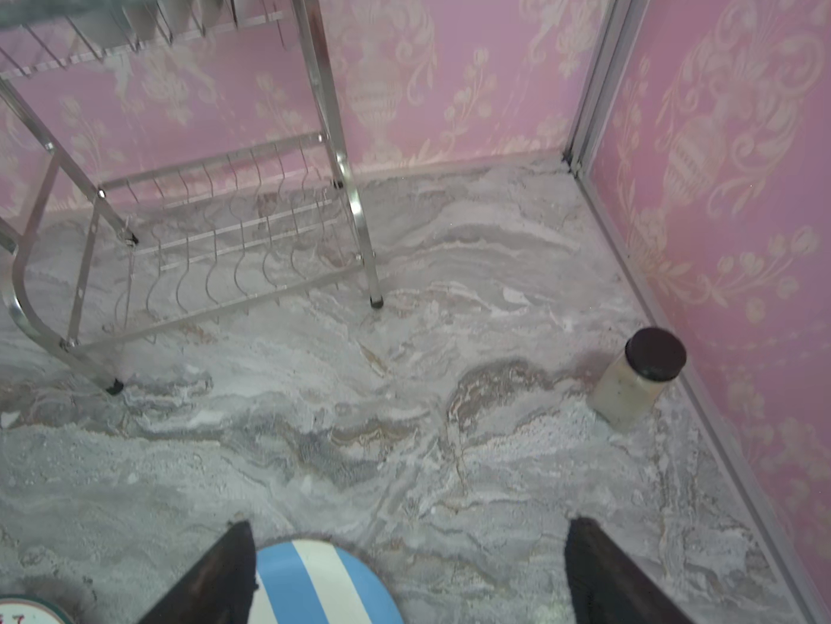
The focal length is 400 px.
Which way the blue-white striped plate at pixel (324, 607) moves to reach the black-lidded jar, left or right in the image: right.
Vertical direction of the blue-white striped plate at pixel (324, 607) from the black-lidded jar in the frame: down
